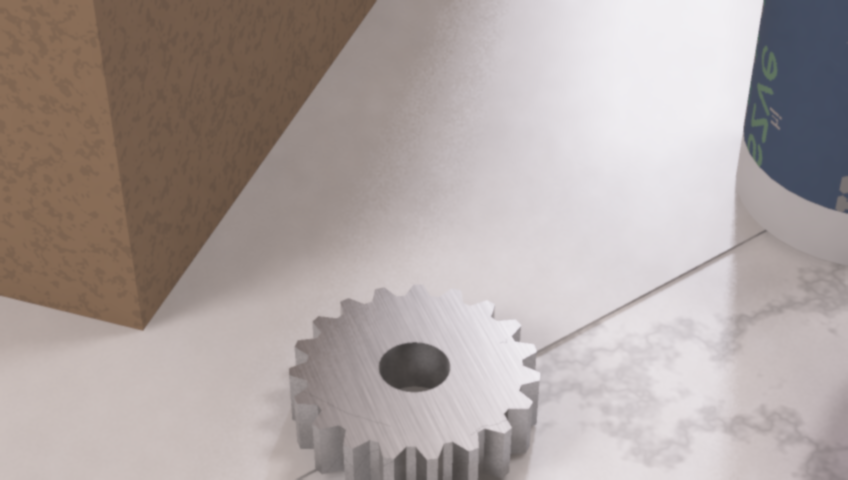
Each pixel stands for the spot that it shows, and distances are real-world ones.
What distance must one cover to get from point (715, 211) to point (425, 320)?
9.2 cm

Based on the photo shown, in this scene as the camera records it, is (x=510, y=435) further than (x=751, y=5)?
No

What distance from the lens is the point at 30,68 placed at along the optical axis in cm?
31.9

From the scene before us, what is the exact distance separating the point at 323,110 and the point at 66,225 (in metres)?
0.101

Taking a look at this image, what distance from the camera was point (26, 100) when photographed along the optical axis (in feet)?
1.066

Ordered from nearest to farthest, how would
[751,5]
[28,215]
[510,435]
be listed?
[510,435]
[28,215]
[751,5]

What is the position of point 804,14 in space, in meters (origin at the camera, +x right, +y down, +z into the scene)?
(0.084, -0.050, 0.347)

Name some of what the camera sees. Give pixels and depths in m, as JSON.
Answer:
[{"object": "gear", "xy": [414, 354], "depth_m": 0.338}]

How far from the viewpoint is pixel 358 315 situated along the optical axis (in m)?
0.342

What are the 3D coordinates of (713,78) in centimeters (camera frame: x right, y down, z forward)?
(8.0, -4.5, 43.7)

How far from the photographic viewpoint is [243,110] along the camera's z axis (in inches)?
15.24

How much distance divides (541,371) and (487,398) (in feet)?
0.098

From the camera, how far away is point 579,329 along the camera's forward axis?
0.359 metres

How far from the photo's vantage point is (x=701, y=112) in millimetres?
425

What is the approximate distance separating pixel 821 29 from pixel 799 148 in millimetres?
32

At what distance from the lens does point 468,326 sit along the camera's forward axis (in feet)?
1.112

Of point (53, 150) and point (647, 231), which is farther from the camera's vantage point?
point (647, 231)

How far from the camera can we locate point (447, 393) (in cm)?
32.3
